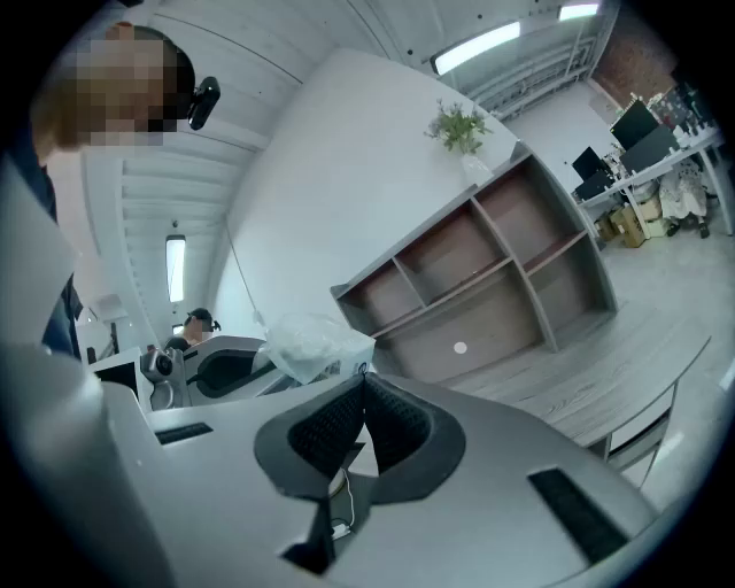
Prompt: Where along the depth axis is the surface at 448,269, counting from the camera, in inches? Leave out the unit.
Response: 24.7

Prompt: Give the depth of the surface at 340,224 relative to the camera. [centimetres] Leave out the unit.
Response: 84.0

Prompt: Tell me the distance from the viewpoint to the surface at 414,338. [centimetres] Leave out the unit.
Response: 72.7

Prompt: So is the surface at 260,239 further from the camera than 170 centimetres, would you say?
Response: No.

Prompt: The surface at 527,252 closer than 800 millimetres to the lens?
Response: Yes.

